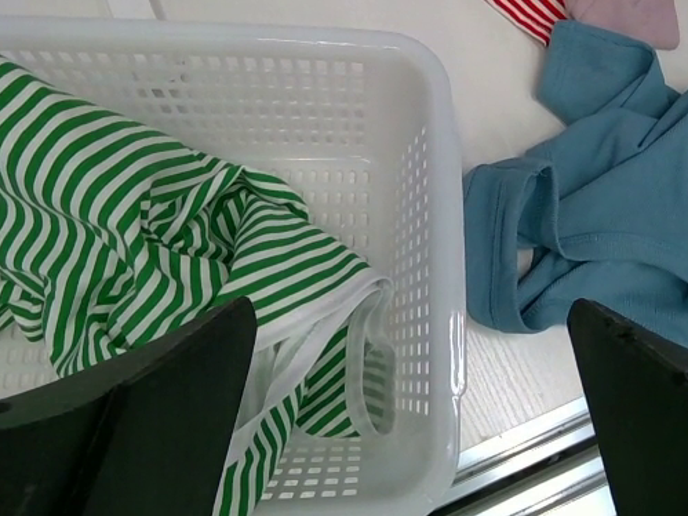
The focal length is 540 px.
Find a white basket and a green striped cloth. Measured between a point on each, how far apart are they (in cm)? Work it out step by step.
White basket: pixel (441, 185), depth ≈ 29.3 cm
Green striped cloth: pixel (119, 226), depth ≈ 25.0 cm
Difference across the image ≈ 15.4 cm
Depth difference = 29.3 - 25.0 = 4.3 cm
Straight-line distance = √(difference across the image² + depth difference²) = √(15.4² + 4.3²) = 16.0 cm
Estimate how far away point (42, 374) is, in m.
0.347
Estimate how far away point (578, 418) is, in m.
0.372
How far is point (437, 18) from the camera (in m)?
0.434
